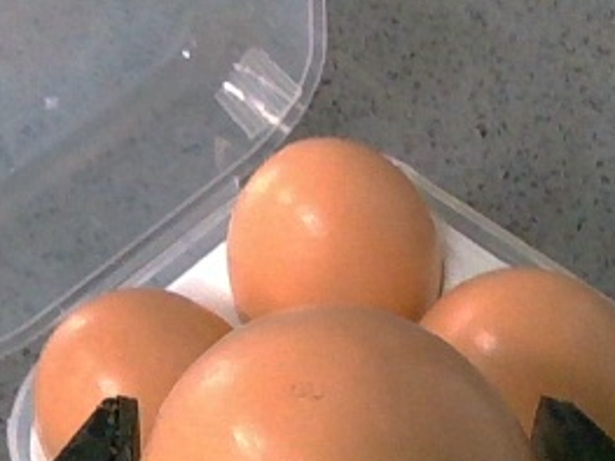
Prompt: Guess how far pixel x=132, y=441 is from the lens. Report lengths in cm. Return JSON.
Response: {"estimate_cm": 9.0}

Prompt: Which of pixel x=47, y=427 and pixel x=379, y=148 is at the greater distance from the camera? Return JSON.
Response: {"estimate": "pixel x=379, y=148"}

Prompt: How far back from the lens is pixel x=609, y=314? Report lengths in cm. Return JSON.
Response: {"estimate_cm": 15.5}

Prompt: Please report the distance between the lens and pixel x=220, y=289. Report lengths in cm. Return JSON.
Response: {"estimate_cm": 18.5}

